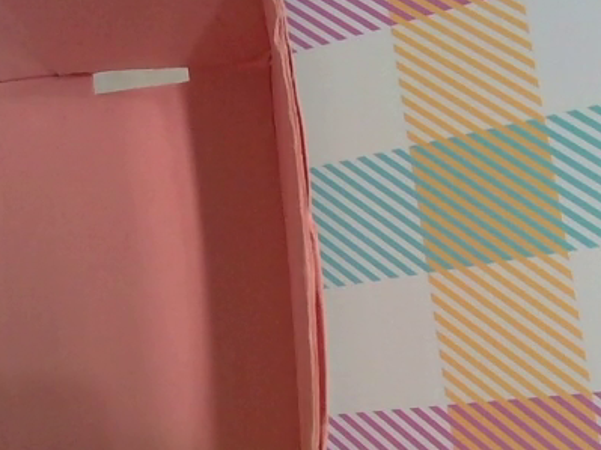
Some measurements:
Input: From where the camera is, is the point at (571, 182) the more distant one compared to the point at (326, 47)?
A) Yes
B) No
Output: B
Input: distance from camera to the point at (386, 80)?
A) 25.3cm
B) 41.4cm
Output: B
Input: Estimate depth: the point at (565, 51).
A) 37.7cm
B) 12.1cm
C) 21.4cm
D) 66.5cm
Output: A
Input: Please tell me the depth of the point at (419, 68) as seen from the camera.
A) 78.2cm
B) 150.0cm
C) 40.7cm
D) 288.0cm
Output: C
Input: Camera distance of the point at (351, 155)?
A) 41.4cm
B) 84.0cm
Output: A
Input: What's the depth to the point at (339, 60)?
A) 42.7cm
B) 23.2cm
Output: A
